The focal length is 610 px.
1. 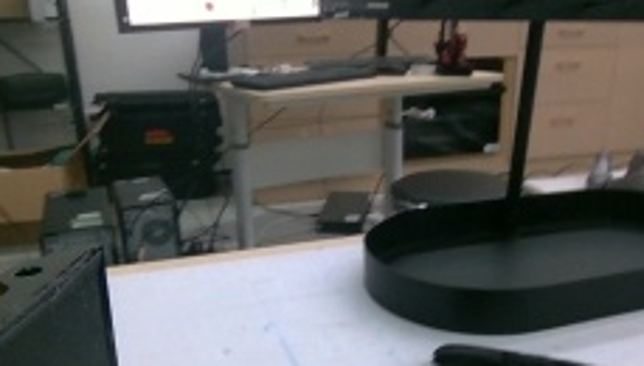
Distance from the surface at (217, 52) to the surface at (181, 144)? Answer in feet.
~3.4 feet
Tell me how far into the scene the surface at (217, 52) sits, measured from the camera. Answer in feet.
~6.1 feet
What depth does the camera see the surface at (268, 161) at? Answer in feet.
~6.5 feet
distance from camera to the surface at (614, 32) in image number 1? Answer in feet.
~10.1 feet
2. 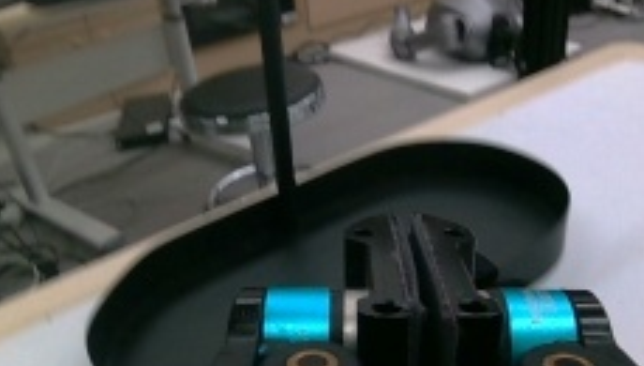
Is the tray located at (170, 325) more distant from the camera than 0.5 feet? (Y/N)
Y
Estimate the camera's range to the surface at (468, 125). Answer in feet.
~1.8 feet
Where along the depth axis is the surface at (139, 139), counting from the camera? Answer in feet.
~7.4 feet
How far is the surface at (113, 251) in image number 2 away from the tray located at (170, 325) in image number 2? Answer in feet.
~4.4 feet
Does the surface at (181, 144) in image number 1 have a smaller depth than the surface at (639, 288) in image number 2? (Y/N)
N
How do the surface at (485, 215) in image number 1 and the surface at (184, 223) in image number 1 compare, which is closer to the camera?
the surface at (485, 215) in image number 1
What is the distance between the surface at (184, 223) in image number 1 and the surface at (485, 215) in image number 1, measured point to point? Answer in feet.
~7.1 feet
